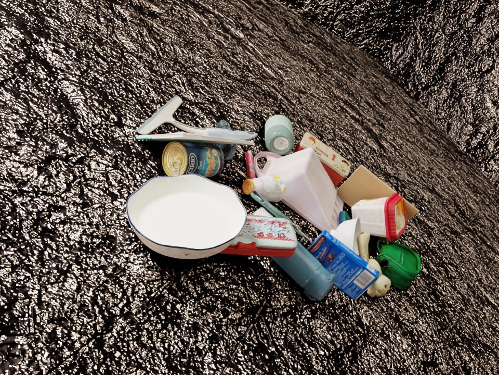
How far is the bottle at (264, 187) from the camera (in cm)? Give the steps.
Opposite edges: (242, 185), (286, 190)
Real size ≈ 10.3 cm
Size in the image = √((286 − 242)² + (190 − 185)²) = 44 px
Focal length ≈ 480 px
Depth = focal length × real size / size in the image = 480 × 10.3 / 44 = 112.4 cm
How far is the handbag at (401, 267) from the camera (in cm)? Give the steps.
Opposite edges: (398, 242), (398, 289)
Real size ≈ 12.2 cm
Size in the image = 289 − 242 = 47 px
Depth = focal length × real size / size in the image = 480 × 12.2 / 47 = 124.6 cm
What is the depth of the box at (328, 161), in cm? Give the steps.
Opposite edges: (301, 138), (345, 177)
Real size ≈ 17.3 cm
Size in the image = √((345 − 301)² + (177 − 138)²) = 59 px
Depth = focal length × real size / size in the image = 480 × 17.3 / 59 = 140.7 cm
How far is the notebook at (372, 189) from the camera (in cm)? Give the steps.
Opposite edges: (352, 173), (410, 219)
Real size ≈ 21.2 cm
Size in the image = √((410 − 352)² + (219 − 173)²) = 74 px
Depth = focal length × real size / size in the image = 480 × 21.2 / 74 = 137.5 cm
